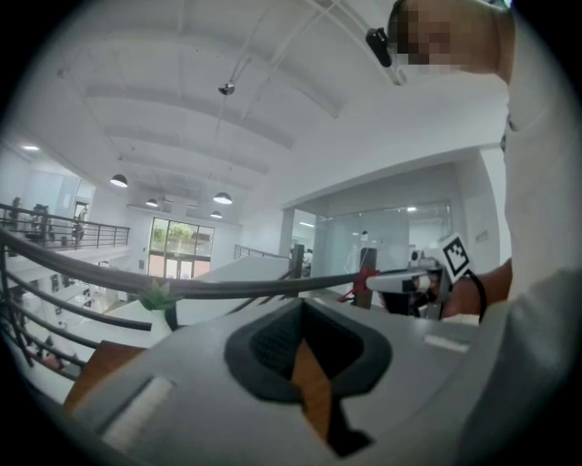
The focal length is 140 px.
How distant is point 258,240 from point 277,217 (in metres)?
1.445

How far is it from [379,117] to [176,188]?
7.813 m

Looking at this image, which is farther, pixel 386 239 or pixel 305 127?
pixel 386 239

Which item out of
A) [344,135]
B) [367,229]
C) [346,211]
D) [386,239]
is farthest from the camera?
[346,211]

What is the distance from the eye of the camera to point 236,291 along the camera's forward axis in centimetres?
62.5

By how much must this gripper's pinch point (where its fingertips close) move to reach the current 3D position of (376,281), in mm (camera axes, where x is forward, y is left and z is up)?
(109, -134, -39)

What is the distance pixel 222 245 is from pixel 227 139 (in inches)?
185.63

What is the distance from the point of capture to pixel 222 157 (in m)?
3.708

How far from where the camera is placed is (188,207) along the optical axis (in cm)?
553.4

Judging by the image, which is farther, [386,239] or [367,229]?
[367,229]

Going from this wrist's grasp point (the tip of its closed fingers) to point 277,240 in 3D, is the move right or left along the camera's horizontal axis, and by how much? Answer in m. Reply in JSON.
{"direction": "left", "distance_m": 0.542}

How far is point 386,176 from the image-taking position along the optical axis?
155.0 cm

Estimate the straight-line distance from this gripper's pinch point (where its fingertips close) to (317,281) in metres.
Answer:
0.940

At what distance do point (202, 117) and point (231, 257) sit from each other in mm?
5765

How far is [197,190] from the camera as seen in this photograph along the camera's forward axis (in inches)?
223.59

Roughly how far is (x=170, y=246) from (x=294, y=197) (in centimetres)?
699.0

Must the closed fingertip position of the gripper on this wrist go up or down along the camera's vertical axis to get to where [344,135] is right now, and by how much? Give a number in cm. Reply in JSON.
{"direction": "up", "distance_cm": 164.7}

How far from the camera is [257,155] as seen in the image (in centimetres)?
385.7

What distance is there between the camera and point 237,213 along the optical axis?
20.986 ft

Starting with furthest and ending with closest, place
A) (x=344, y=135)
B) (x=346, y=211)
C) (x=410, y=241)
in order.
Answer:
(x=346, y=211)
(x=410, y=241)
(x=344, y=135)

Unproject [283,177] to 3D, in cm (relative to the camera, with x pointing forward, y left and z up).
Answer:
(353.5, 36.9, 140.4)

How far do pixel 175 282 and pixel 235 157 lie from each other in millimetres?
4546

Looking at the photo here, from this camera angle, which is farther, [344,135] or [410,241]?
[410,241]

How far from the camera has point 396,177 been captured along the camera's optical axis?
2.909m

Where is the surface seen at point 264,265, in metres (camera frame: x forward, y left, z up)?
(2.444, 0.604, -0.647)

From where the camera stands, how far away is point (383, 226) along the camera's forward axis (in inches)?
127.61

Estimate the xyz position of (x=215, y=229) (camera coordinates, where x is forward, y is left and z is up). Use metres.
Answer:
(6.007, 3.925, 0.019)
